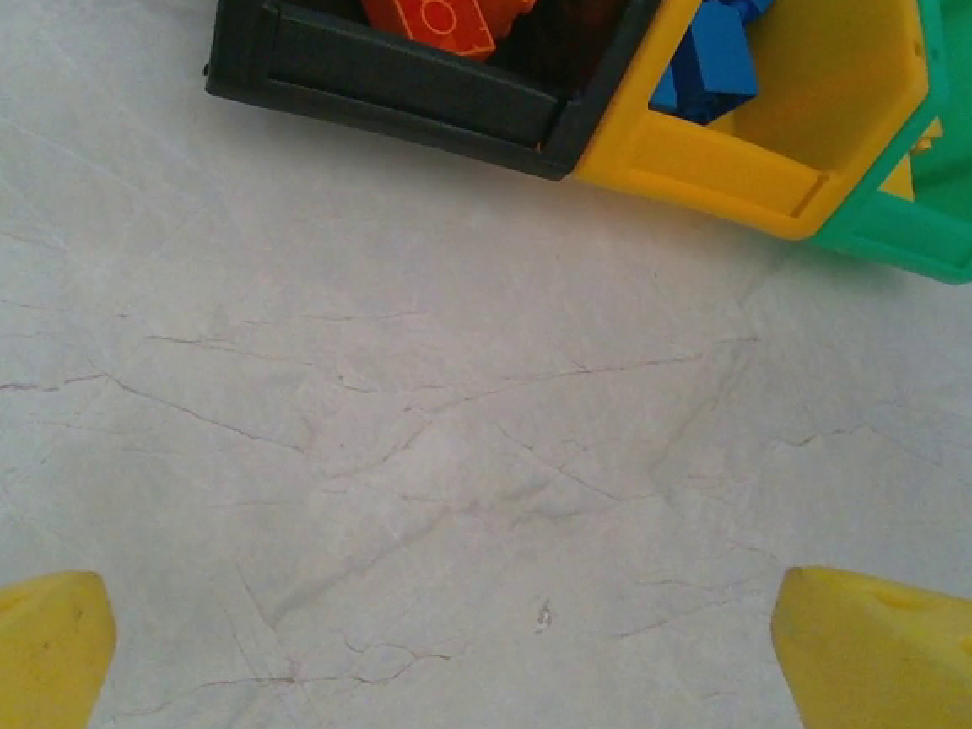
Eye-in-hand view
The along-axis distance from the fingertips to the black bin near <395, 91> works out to 14.3 cm.
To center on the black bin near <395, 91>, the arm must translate left.
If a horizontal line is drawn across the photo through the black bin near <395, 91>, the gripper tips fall below it.
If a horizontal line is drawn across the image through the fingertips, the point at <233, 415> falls above it.
